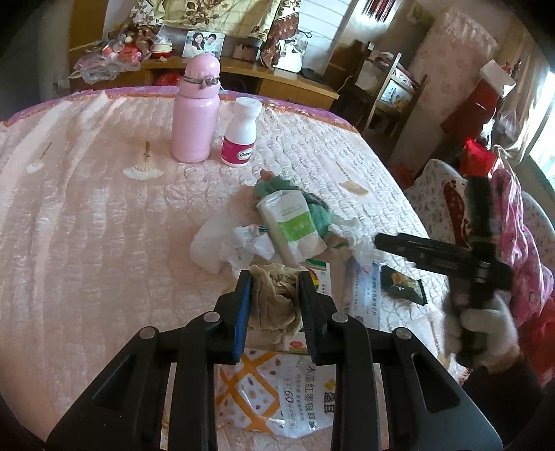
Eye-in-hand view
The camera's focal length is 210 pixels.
Input: Give me the range from the camera to the spot at pixel (257, 384). No need to be exact. Don't use digits.
Output: Fourteen centimetres.
Input: Give me the range from the camera to the spot at pixel (333, 401). No need to be exact. Don't use digits.
Output: Fourteen centimetres.
Input: Give me the range from the camera to the spot at pixel (209, 201). No need to be exact. Don't use digits.
Output: Twenty-seven centimetres.
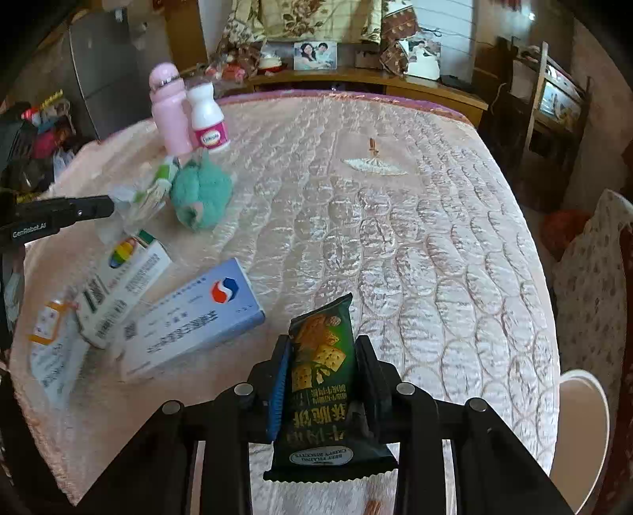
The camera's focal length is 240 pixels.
Input: Give me the range from the camera to the spot at pixel (177, 285). No need to be exact. Don't use digits.
Output: Seventeen centimetres.
Input: Give me the range from the camera to the spot at pixel (177, 187). No need to be exact. Don't use digits.
Output: Eighteen centimetres.
Input: Give me the range from the camera to the spot at pixel (392, 234). No need to be exact. Don't use digits.
Output: Nineteen centimetres.
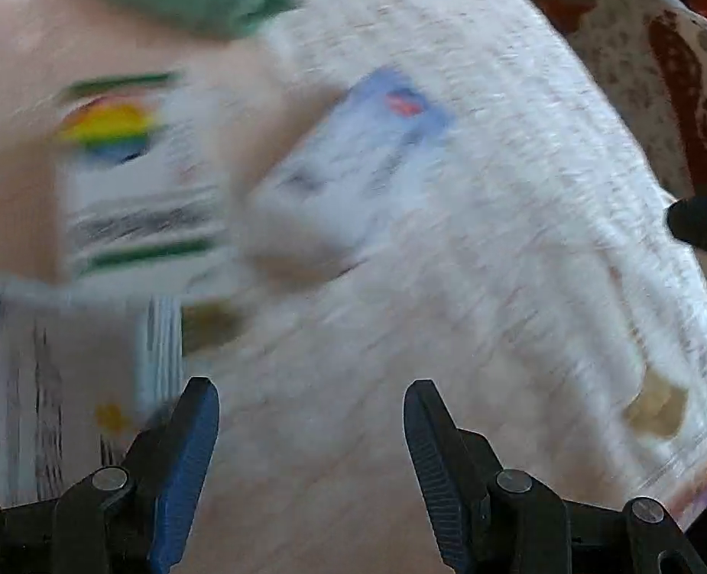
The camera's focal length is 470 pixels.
Input: Give me the range from the camera to the spot at pixel (316, 149). No need to be exact. Don't use digits.
Output: Eighteen centimetres.
Input: Give me the range from the camera to the spot at pixel (697, 131). No need to be exact. Don't use digits.
Output: Sixty-five centimetres.
Input: Give me the range from the camera to the spot at pixel (27, 151). No need to be exact. Don't use digits.
Output: Fifteen centimetres.
